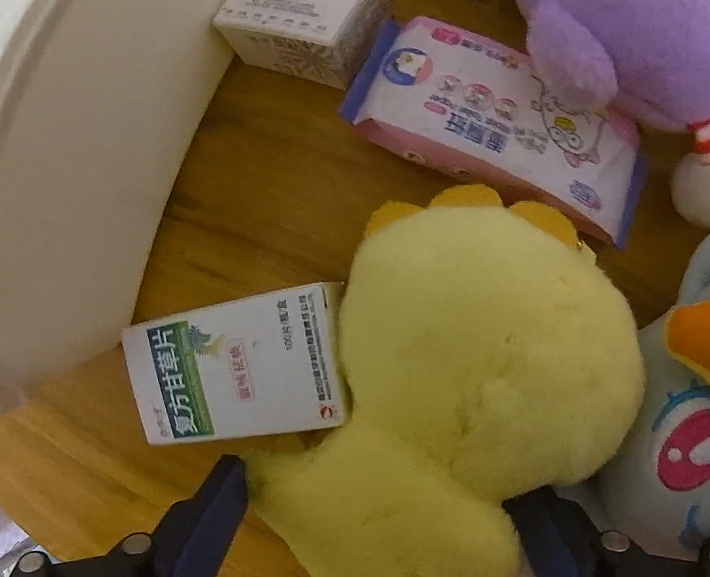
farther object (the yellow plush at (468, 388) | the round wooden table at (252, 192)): The round wooden table.
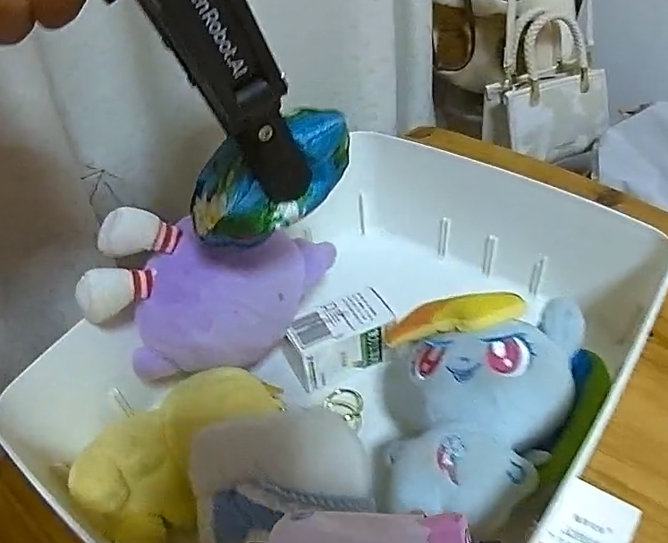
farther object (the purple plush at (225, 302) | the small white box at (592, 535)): The purple plush.
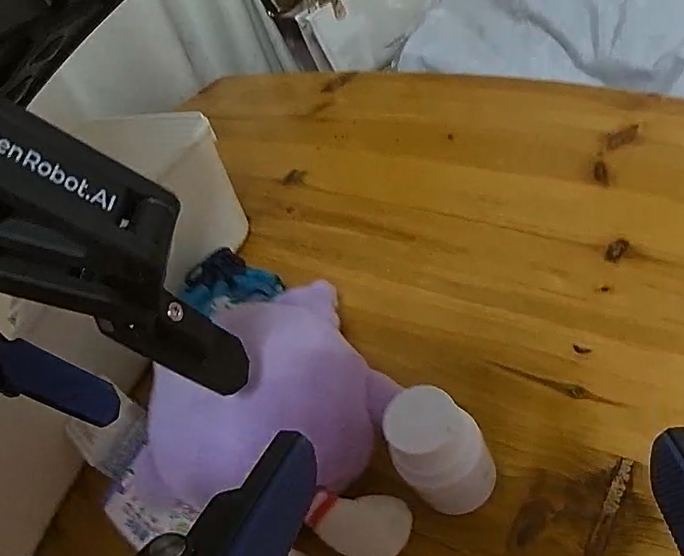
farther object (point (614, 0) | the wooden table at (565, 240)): Point (614, 0).
